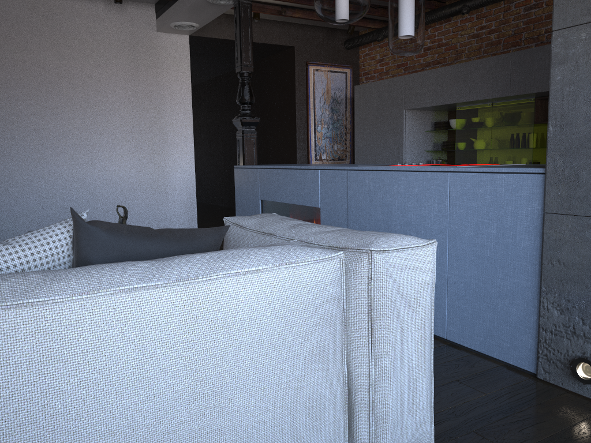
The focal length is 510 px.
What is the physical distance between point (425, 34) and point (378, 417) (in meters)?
5.95

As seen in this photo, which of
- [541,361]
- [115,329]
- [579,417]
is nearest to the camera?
[115,329]

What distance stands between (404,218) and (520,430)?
1222mm

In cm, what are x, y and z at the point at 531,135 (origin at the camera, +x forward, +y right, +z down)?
(489, 225, -85)

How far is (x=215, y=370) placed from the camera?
1164 mm

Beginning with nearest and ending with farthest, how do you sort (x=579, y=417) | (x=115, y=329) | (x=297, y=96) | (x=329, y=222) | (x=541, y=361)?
(x=115, y=329)
(x=579, y=417)
(x=541, y=361)
(x=329, y=222)
(x=297, y=96)

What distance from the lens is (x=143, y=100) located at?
6098mm

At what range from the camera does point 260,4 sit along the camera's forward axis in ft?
19.7

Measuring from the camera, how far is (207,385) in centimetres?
115

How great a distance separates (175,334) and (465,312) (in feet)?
5.33

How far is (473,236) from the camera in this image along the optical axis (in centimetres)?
228

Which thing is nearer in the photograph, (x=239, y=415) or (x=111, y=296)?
(x=111, y=296)

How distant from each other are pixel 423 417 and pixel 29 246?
121cm

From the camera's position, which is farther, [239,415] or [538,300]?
[538,300]

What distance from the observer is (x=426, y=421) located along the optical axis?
1542 millimetres

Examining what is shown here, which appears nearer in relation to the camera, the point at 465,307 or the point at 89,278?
the point at 89,278

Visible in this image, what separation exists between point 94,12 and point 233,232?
477cm

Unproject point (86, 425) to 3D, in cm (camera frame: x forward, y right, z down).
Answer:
(102, -42, 40)

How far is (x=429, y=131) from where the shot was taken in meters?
6.11

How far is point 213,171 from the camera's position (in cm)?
1001

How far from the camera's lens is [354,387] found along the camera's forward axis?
1462mm

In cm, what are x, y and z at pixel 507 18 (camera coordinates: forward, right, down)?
(543, 224, -219)

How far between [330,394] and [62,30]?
560 centimetres
